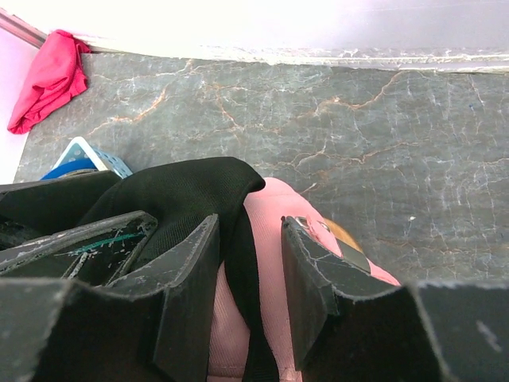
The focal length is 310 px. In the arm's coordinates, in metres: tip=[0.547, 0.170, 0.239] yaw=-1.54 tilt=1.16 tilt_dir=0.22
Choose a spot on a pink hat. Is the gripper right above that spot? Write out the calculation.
Pink hat: at (276, 200)
Going straight down, the gripper lands at: (250, 227)
Gap right in the picture ≈ 0.008 m
Gap up in the picture ≈ 0.015 m
Picture right, in the arm's axes = (cos(yaw), sin(yaw)) = (cos(-1.54), sin(-1.54)) = (0.031, -1.000)
Picture up, in the arm's axes = (-sin(yaw), cos(yaw)) = (1.000, 0.031)
Move = gap right × picture right + gap up × picture up = 0.008 × (0.031, -1.000) + 0.015 × (1.000, 0.031) = (0.015, -0.008) m
Target = tip + move = (0.547, 0.170) + (0.015, -0.008) = (0.562, 0.162) m
Length of the move = √(0.015² + (-0.008)²) = 0.017 m
Lined up (within 0.02 m)? 0.017 < 0.02, so yes
